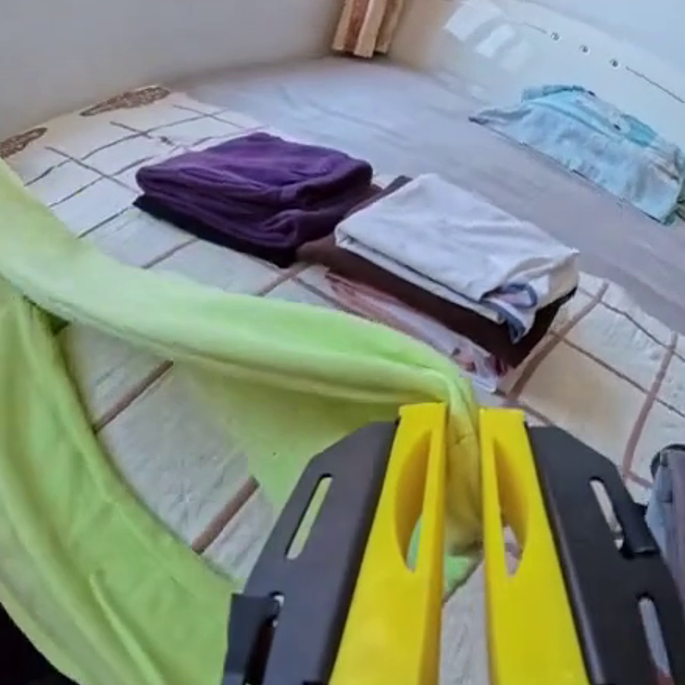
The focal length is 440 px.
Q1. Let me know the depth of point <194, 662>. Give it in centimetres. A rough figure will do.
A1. Point <194, 662> sits about 30 centimetres away.

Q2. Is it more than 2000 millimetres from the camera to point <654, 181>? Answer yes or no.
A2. no

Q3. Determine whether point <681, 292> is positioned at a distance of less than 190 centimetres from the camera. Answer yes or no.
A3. yes

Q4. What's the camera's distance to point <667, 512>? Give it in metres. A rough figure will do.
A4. About 0.23 metres.

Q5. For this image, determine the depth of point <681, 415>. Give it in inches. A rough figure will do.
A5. 22 inches.

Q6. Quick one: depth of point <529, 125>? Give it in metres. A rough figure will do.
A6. Looks like 1.53 metres.

